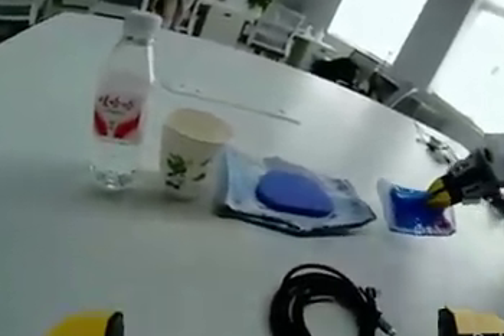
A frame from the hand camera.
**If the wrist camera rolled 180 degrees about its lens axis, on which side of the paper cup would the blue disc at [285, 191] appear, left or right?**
left

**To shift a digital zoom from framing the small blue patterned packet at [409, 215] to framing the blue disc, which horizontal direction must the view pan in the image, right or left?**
left

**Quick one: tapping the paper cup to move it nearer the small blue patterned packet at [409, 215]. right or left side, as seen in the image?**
left

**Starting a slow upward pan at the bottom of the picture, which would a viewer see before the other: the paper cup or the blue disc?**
the blue disc

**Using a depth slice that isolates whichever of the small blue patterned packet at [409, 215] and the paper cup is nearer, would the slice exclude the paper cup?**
no

